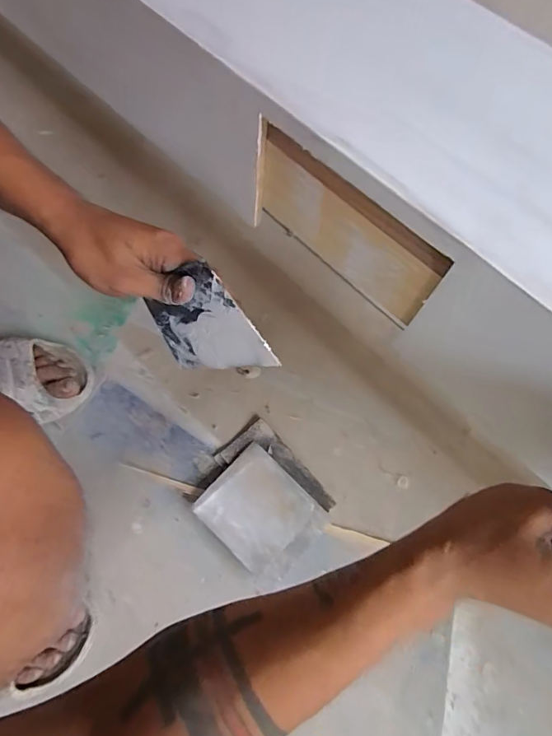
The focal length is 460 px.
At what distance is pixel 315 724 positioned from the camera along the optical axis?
1.510ft

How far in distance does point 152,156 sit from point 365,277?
0.505 metres

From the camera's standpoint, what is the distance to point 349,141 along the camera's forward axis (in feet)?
1.046

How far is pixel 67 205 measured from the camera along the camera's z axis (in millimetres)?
357

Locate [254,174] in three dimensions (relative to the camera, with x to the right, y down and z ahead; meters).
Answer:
(-0.019, -0.168, 0.401)

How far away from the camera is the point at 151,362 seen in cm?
61.6

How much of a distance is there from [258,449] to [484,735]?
15.16 inches

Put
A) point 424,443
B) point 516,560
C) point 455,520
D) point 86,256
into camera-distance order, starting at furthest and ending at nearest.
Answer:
point 424,443, point 86,256, point 455,520, point 516,560

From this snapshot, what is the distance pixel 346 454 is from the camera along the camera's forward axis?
0.589m

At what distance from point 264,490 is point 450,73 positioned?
1.459 ft

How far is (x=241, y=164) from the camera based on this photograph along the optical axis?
15.68 inches

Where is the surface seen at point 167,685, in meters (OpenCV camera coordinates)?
(-0.066, 0.193, 0.274)

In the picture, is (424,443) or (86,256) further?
(424,443)

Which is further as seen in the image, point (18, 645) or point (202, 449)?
point (202, 449)

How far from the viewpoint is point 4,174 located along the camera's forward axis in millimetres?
345

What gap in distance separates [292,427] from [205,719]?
0.365 metres

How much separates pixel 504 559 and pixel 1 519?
0.258 m

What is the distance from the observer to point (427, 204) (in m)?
0.303

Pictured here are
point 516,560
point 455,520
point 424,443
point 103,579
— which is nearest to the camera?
point 516,560

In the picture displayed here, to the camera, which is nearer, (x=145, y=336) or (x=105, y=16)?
(x=105, y=16)

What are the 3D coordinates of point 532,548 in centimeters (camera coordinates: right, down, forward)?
(14.3, 10.1, 26.2)

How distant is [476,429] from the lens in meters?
0.613

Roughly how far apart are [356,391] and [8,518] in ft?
1.640
